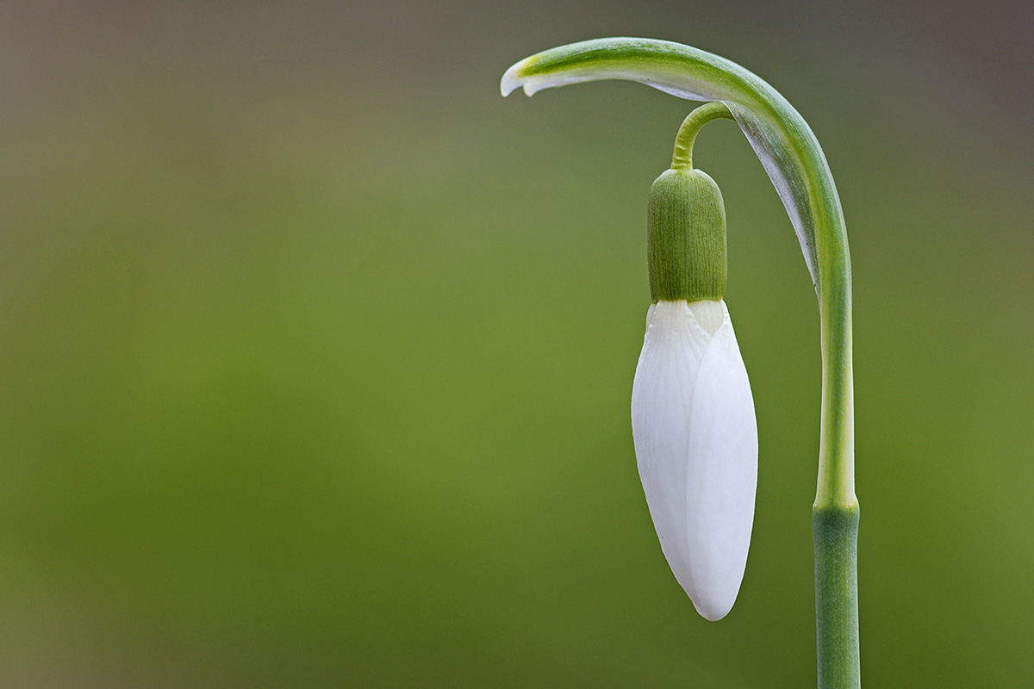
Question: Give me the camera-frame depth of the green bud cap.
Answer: 9.0 cm

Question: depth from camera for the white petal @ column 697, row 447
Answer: 8.8 cm

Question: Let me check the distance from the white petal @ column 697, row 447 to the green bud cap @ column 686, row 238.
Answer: 1.4 cm

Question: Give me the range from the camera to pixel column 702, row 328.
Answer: 9.0 cm

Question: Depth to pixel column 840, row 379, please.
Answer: 8.6 cm

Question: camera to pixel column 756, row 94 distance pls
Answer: 8.6 cm

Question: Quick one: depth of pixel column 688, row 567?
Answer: 8.8 cm

